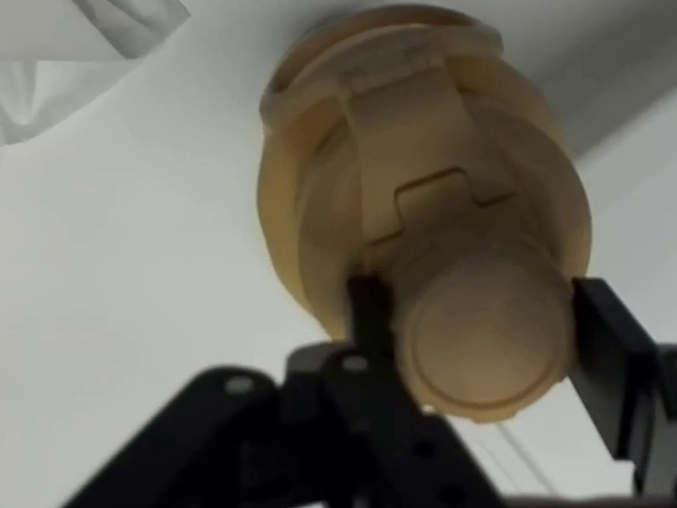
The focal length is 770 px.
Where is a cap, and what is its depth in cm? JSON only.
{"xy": [485, 355], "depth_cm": 15.1}
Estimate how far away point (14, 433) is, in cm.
44.5
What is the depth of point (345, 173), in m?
0.168
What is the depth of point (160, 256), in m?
0.417
